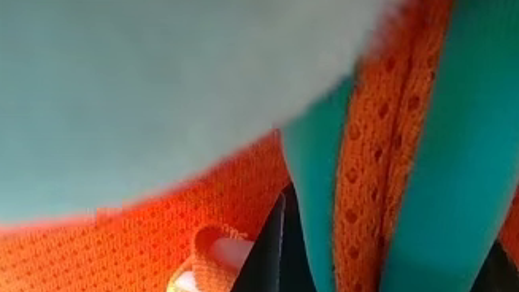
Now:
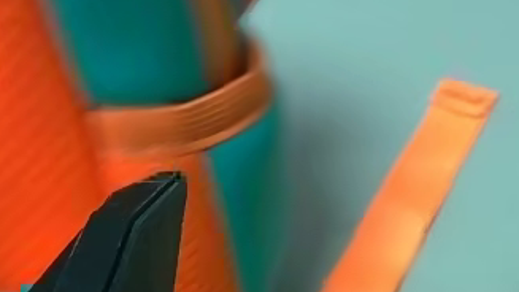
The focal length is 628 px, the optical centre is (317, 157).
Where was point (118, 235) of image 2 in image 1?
on the gripper
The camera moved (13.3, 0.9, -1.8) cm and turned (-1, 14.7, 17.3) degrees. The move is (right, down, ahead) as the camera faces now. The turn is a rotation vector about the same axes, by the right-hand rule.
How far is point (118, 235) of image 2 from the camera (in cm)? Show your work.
Match in image 1: it moves with the camera, so can't triangulate
Estimated depth ≈ 9.4 cm
